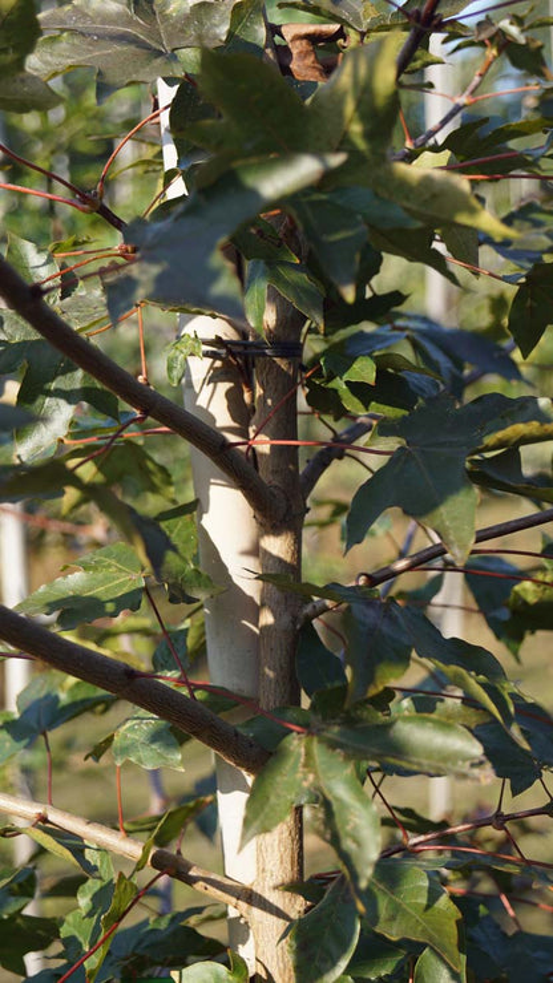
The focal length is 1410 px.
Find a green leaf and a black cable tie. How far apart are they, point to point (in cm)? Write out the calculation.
Green leaf: at (204, 231), depth: about 67.2 cm
Black cable tie: at (253, 350), depth: about 97.1 cm
Gap across the image: about 3.2 cm
Depth gap = 97.1 - 67.2 = 29.9 cm
Straight-line distance = sqrt(gap across the image^2 + depth gap^2) = sqrt(3.2^2 + 29.9^2) = 30.1 cm
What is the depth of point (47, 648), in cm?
74.6
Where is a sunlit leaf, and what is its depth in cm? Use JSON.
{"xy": [346, 812], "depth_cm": 75.5}
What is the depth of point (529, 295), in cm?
100.9
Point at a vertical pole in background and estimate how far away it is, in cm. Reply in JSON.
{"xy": [225, 558], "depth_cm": 99.1}
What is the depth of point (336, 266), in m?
0.700
